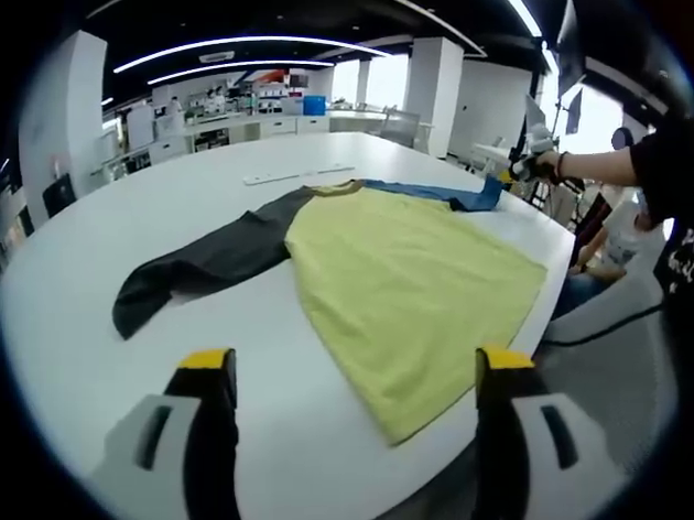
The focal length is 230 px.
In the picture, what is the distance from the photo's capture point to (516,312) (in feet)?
0.77

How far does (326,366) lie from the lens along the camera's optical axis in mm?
185

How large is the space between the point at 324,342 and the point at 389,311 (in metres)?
0.07

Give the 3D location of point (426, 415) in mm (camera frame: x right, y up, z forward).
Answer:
(62, -124, 147)

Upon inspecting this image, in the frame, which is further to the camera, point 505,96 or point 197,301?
point 505,96

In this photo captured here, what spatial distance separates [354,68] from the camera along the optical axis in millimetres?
4561

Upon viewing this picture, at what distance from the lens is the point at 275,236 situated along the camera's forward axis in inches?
12.66

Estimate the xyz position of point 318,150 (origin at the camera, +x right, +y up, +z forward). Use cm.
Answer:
(-10.2, 38.8, 76.1)

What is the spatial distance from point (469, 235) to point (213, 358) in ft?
1.33

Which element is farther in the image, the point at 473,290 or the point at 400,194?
the point at 400,194

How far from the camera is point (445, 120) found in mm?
3399

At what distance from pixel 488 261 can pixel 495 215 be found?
0.23 m

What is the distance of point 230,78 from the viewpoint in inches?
152.74

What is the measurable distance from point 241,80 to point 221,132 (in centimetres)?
200.8

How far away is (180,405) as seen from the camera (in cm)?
5.4

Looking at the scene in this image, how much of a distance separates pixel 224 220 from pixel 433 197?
42.2cm

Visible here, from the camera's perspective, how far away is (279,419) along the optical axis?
143mm

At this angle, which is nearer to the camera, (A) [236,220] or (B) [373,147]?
(A) [236,220]

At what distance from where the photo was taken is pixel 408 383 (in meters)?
0.17

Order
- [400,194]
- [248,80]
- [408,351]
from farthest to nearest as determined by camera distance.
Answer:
1. [248,80]
2. [400,194]
3. [408,351]

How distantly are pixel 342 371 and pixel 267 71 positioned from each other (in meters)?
6.63

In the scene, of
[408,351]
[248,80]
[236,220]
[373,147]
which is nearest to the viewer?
[408,351]

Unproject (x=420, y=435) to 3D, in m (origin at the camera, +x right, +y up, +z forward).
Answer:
(0.055, -0.135, 0.135)
